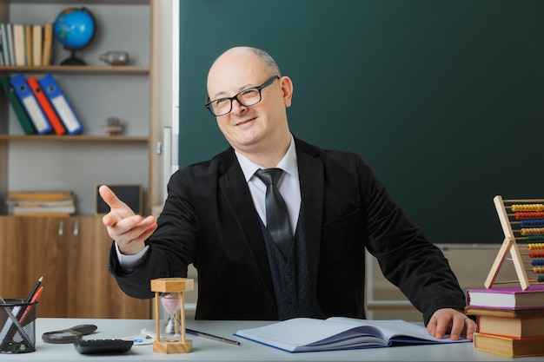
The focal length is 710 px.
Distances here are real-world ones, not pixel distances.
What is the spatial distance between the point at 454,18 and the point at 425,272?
1612 mm

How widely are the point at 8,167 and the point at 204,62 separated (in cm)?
191

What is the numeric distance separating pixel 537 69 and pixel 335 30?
929 mm

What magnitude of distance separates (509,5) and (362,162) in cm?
136

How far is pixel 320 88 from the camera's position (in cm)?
319

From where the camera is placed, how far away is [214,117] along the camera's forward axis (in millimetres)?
3125

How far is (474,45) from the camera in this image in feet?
10.5

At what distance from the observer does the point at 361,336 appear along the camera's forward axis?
142cm

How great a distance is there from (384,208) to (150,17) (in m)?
2.40

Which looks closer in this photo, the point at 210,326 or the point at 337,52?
the point at 210,326

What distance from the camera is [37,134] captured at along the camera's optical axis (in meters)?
4.25

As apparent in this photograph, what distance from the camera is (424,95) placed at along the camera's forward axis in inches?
126

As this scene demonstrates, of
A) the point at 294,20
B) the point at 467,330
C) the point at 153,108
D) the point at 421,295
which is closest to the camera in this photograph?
the point at 467,330

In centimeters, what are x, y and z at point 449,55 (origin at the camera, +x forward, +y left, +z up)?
(320, -80, 57)

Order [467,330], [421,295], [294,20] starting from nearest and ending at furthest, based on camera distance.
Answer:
1. [467,330]
2. [421,295]
3. [294,20]

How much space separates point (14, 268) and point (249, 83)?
2.34m

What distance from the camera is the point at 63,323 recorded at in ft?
5.54

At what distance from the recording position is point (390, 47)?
3.20m

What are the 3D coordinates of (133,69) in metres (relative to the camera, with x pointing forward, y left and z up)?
(4.17, 0.82, 0.66)

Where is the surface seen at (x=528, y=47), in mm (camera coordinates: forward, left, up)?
(3199, -1159, 604)

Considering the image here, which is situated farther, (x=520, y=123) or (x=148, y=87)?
(x=148, y=87)

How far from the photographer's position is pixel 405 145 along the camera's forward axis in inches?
126

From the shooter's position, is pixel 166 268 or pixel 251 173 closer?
pixel 166 268
